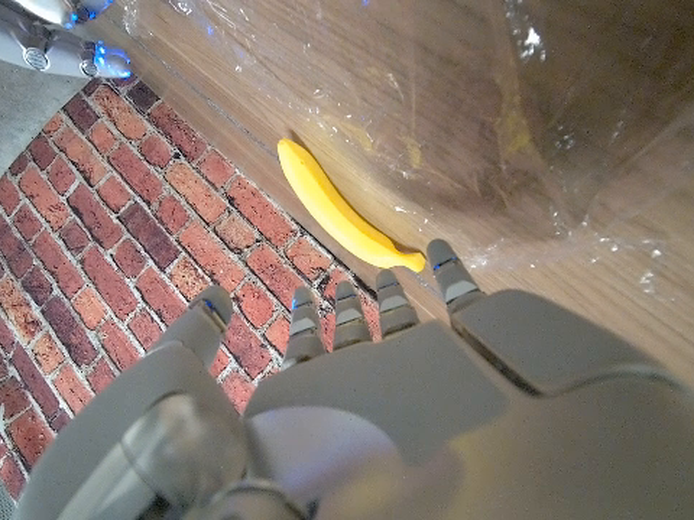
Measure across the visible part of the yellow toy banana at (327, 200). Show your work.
True size ≈ 15.4 cm
Edge pixels: (279, 157), (401, 266)
Size in pixels = √((401 − 279)² + (266 − 157)²) = 164 px
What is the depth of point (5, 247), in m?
0.812
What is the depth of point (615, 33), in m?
0.081
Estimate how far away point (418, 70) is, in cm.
13.7
